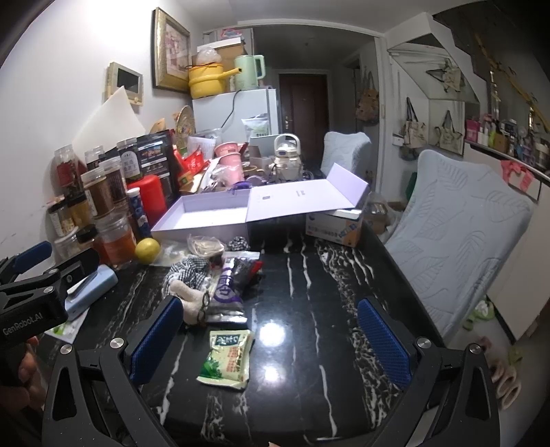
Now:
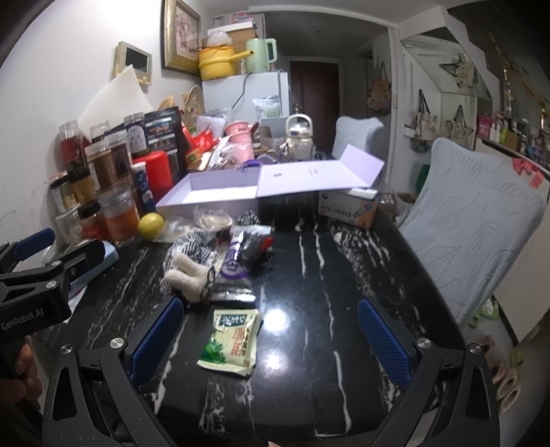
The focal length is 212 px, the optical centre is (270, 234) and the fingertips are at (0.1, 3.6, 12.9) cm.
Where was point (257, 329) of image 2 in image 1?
[249, 347]
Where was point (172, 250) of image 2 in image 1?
[169, 276]
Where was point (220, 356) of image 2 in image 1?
[217, 372]
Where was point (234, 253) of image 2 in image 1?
[226, 278]
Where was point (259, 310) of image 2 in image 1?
[251, 330]
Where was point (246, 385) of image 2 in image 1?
[242, 397]
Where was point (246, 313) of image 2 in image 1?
[239, 333]
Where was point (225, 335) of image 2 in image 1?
[221, 353]
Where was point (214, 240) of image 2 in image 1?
[207, 265]
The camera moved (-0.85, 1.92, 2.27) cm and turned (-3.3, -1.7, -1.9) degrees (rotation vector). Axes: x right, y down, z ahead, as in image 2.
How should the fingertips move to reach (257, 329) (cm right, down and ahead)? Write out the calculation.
In image 1: (249, 347)
Lens distortion: too large to triangulate
Depth by eye ≈ 22.2 cm
Right of the camera ≈ -1.5 cm
Down from the camera ≈ 10.7 cm
Offset = (right, down, depth) - fingertips = (-1.5, 10.7, 22.2) - (0.1, 3.6, 12.9) = (-1.6, 7.1, 9.3) cm
Would the fingertips close on that exact spot? no
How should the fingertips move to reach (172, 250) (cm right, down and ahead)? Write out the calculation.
In image 1: (169, 276)
Lens distortion: too large to triangulate
Depth by eye ≈ 26.7 cm
Right of the camera ≈ -13.4 cm
Down from the camera ≈ 2.1 cm
Offset = (right, down, depth) - fingertips = (-13.4, 2.1, 26.7) - (0.1, 3.6, 12.9) = (-13.5, -1.5, 13.8) cm
Would the fingertips close on that exact spot? no
